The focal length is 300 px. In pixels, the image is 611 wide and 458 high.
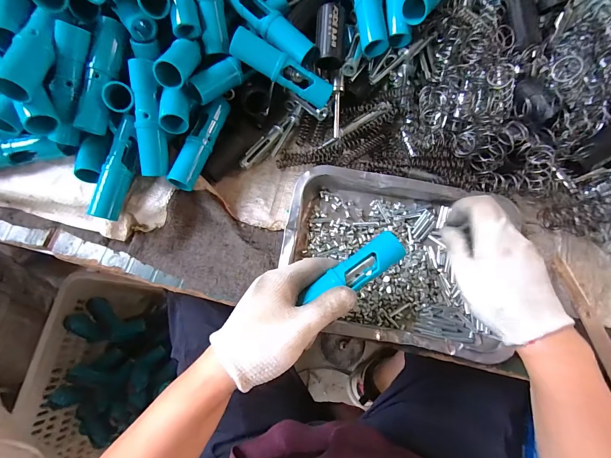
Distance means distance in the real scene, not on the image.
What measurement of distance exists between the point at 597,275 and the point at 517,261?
186mm

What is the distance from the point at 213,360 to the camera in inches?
8.97

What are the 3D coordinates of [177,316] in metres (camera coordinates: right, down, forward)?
(-0.192, 0.131, 0.454)

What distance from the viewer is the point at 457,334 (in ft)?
1.068

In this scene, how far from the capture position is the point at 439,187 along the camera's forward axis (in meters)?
0.347

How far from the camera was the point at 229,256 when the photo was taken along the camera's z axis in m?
0.371

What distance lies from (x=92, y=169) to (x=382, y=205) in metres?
0.337

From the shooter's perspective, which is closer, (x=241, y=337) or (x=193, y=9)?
(x=241, y=337)

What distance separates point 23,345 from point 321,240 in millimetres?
791

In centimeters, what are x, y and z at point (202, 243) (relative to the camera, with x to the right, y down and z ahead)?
(-12.8, 1.8, 37.5)

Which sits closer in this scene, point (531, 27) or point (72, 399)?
point (531, 27)

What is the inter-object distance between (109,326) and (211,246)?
0.546 metres

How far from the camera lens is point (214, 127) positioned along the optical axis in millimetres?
366

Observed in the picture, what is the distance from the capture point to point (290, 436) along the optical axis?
14.67 inches

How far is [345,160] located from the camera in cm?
39.6

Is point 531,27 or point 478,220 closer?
point 478,220

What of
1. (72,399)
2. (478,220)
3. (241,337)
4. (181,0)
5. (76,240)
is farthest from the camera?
(72,399)

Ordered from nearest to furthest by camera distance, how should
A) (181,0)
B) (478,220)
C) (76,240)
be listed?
(478,220) < (181,0) < (76,240)

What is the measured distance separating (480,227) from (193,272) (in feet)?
1.022

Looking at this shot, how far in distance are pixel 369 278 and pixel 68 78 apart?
36.6 centimetres

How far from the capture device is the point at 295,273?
0.864 feet

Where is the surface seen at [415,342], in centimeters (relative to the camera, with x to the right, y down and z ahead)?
(11.3, 11.7, 31.2)

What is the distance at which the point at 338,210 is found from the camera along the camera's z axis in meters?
0.371
